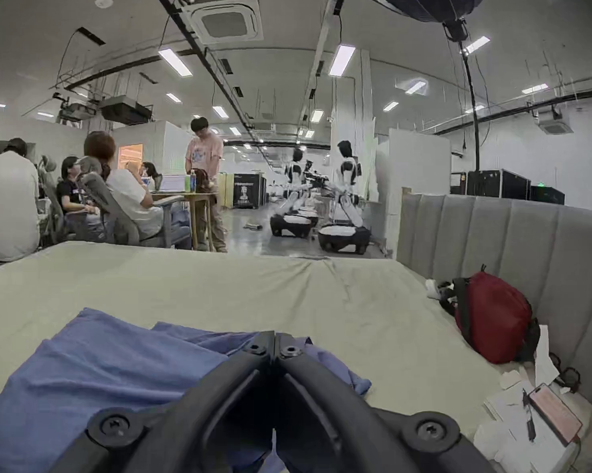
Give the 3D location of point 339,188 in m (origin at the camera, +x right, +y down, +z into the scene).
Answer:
(0.578, -0.639, 2.951)

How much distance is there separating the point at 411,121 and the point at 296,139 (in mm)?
3832

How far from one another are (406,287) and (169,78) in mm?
7736

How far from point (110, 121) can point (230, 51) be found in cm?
443.6

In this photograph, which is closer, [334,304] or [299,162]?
[334,304]

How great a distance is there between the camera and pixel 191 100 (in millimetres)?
6069

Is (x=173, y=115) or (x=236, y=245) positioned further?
(x=173, y=115)

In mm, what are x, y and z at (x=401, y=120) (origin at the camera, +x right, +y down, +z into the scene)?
(3260, -3508, 5950)

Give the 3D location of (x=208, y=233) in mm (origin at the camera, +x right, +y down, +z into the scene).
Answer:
(-1045, -32, 2587)

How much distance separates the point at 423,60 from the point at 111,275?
750.1 centimetres

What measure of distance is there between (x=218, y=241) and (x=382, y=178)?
256.3 centimetres

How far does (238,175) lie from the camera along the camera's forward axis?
6865 mm

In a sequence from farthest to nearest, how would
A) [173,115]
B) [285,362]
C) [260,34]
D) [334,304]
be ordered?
[173,115] > [260,34] > [334,304] > [285,362]

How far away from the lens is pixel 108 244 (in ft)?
3.295

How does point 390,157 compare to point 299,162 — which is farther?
point 299,162

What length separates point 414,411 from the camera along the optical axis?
26.4 centimetres

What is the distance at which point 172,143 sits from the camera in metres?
5.745

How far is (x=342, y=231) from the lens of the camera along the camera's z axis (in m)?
3.083

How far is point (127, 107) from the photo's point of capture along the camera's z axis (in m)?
4.576

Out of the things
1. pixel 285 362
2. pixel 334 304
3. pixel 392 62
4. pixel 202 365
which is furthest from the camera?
pixel 392 62

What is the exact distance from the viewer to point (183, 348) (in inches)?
14.33

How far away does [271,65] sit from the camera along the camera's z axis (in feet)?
17.583

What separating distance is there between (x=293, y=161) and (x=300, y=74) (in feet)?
12.803
